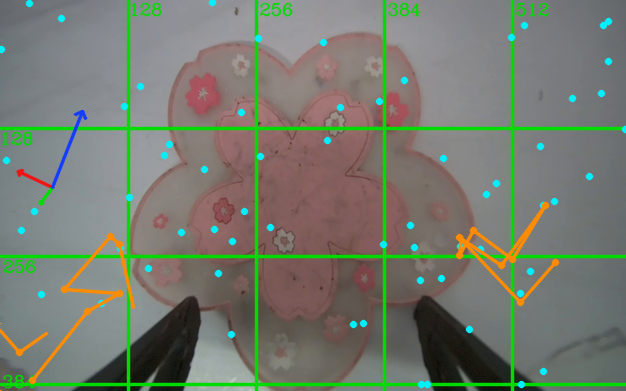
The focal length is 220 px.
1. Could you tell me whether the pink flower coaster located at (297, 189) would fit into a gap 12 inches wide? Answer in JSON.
{"result": true}
